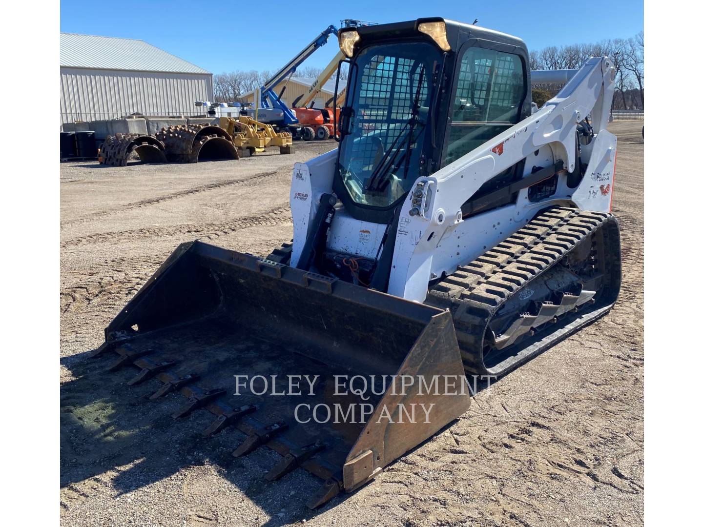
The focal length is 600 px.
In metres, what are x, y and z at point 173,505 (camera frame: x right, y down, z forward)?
(-0.90, 1.22, 3.02)

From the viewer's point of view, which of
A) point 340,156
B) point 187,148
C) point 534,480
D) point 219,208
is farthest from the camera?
point 187,148

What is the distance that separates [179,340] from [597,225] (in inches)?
144

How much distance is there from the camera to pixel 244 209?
36.1 feet

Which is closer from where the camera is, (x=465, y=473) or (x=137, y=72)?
(x=465, y=473)

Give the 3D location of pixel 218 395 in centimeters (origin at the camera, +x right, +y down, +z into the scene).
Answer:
(-89, 88, 400)

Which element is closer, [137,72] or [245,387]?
[245,387]

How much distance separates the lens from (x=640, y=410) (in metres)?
3.94

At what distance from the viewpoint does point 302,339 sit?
4.61 meters

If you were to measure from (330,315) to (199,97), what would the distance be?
37.1 m

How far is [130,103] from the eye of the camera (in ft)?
118

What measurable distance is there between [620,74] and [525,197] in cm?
5238

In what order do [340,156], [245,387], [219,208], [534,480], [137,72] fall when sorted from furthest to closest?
[137,72] > [219,208] > [340,156] > [245,387] > [534,480]

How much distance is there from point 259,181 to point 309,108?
16.8m

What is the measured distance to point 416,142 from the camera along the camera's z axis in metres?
4.52

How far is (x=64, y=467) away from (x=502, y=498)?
7.88ft

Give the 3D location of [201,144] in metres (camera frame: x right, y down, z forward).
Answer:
(-4.67, -3.70, 18.64)

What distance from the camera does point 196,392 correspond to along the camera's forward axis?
159 inches

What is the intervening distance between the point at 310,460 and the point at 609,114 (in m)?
4.54

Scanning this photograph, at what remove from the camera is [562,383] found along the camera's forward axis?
430 cm

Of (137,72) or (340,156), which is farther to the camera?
(137,72)

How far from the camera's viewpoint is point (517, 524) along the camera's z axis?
113 inches

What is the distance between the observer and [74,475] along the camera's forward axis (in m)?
3.29
